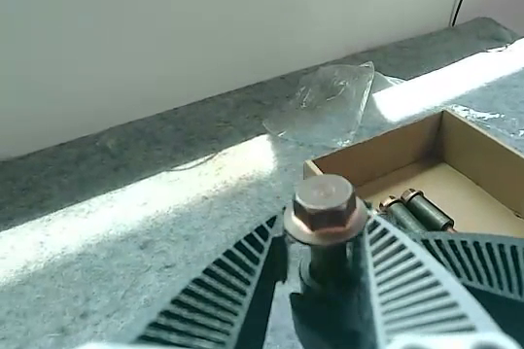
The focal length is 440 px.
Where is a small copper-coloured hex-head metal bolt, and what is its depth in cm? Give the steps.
Pixel: (325, 215)
Edges: (286, 209), (366, 209)
Span in the image = 366 - 286 = 80 px
Real span ≈ 2.1 cm
Distance from the camera = focal length × real span / span in the image = 440 × 2.1 / 80 = 11.6 cm
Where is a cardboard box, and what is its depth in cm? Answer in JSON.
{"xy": [496, 191], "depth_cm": 37.1}
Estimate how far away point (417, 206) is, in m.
0.345
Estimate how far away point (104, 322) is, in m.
0.281
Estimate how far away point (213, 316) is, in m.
0.090
